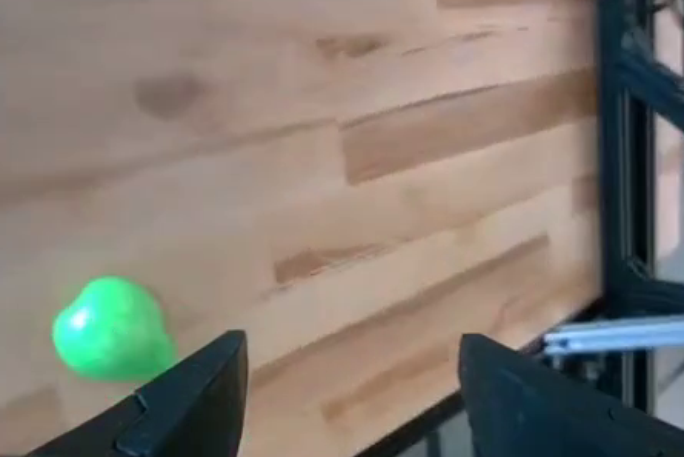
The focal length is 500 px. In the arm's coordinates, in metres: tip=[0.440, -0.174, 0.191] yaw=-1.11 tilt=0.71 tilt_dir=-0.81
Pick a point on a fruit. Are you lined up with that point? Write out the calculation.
Fruit: at (109, 328)
Spot straight below the gripper: (106, 269)
Offset right in the image ~ -0.006 m
Offset up in the image ~ -0.024 m
Image right, in the arm's axes = (cos(yaw), sin(yaw)) = (cos(-1.11), sin(-1.11)) = (0.445, -0.896)
Image up, in the arm's axes = (-sin(yaw), cos(yaw)) = (0.896, 0.445)
Move = offset right * image right + offset up * image up = -0.006 * (0.445, -0.896) + (-0.024) * (0.896, 0.445) = (-0.024, -0.005) m
Target = tip + move = (0.440, -0.174) + (-0.024, -0.005) = (0.416, -0.179) m
Length of the move = sqrt((-0.024)**2 + (-0.005)**2) = 0.025 m
Lined up (within 0.02 m)? 0.025 >= 0.02, so no
